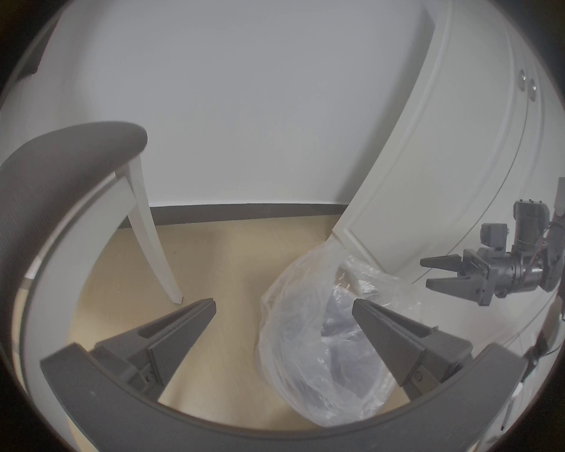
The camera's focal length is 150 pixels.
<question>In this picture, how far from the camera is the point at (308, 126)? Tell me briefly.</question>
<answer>51.1 centimetres.</answer>
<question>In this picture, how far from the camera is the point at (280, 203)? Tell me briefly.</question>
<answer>73.9 centimetres.</answer>
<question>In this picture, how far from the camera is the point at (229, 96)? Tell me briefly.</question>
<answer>34.0 centimetres.</answer>
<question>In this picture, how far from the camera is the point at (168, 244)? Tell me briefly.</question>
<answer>47.6 centimetres.</answer>
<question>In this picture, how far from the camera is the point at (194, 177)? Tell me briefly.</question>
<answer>47.1 centimetres.</answer>
